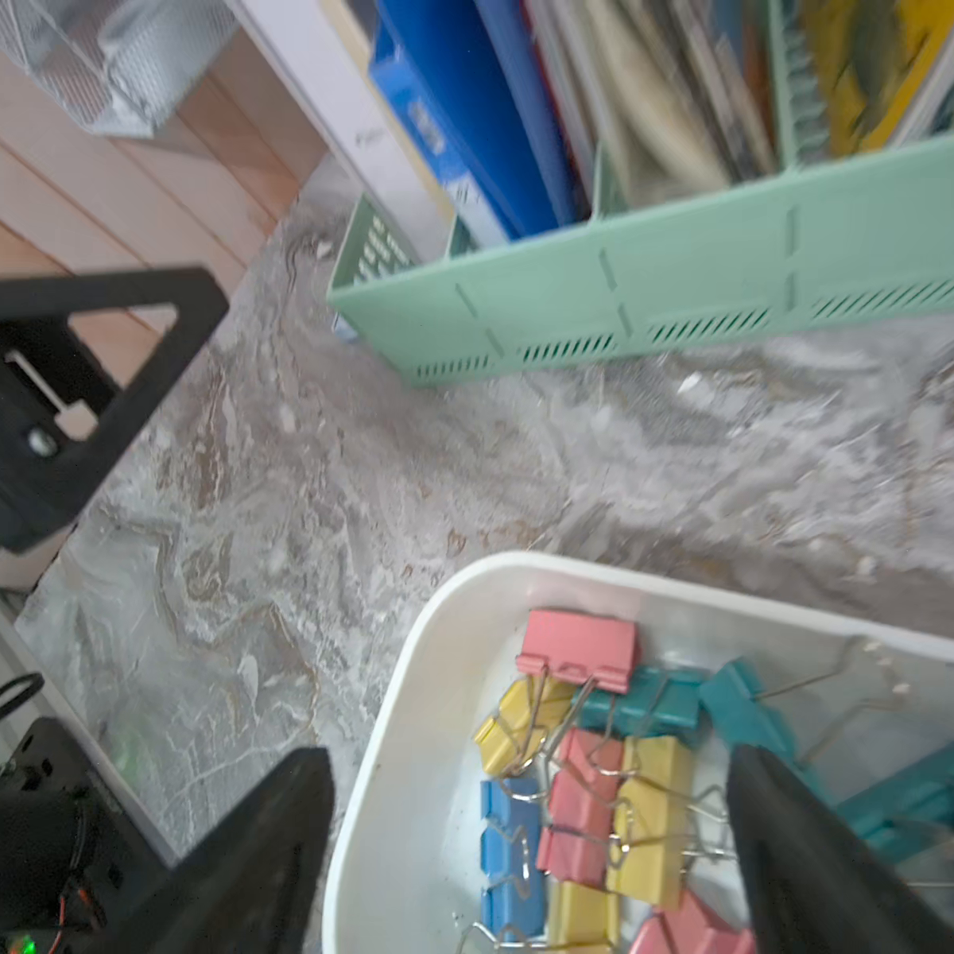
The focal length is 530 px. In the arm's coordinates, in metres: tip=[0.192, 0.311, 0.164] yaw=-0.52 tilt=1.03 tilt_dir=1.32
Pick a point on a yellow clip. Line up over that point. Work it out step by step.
Yellow clip: at (651, 823)
Where the gripper would land: (677, 785)
Error right in the image ≈ -0.011 m
Error up in the image ≈ -0.012 m
Image right, in the arm's axes = (cos(yaw), sin(yaw)) = (cos(-0.52), sin(-0.52)) = (0.868, -0.497)
Image up, in the arm's axes = (-sin(yaw), cos(yaw)) = (0.497, 0.868)
Move = error right · image right + error up · image up = -0.011 · (0.868, -0.497) + (-0.012) · (0.497, 0.868) = (-0.016, -0.005) m
Target = tip + move = (0.192, 0.311) + (-0.016, -0.005) = (0.176, 0.306) m
Length of the move = √((-0.016)² + (-0.005)²) = 0.017 m
Lined up before the move (within 0.02 m)? 0.017 < 0.02, so yes
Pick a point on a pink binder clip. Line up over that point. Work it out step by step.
Pink binder clip: at (576, 647)
Where the gripper would land: (677, 785)
Error right in the image ≈ -0.035 m
Error up in the image ≈ 0.048 m
Image right, in the arm's axes = (cos(yaw), sin(yaw)) = (cos(-0.52), sin(-0.52)) = (0.868, -0.497)
Image up, in the arm's axes = (-sin(yaw), cos(yaw)) = (0.497, 0.868)
Move = error right · image right + error up · image up = -0.035 · (0.868, -0.497) + 0.048 · (0.497, 0.868) = (-0.007, 0.059) m
Target = tip + move = (0.192, 0.311) + (-0.007, 0.059) = (0.185, 0.370) m
Length of the move = √((-0.007)² + 0.059²) = 0.059 m
Lined up before the move (within 0.02 m)? 0.059 ≥ 0.02, so no
